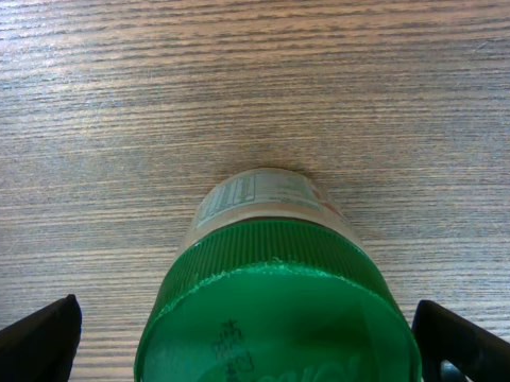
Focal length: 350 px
How far apart sideways are the gripper tips and the green-lidded jar at (276, 312), and in what direction (centimeters)? -> right by 0.7
How far is the green-lidded jar at (276, 312) displaced vertically from the end effector's aim, in the end effector frame (centimeters)? -> up by 1.7
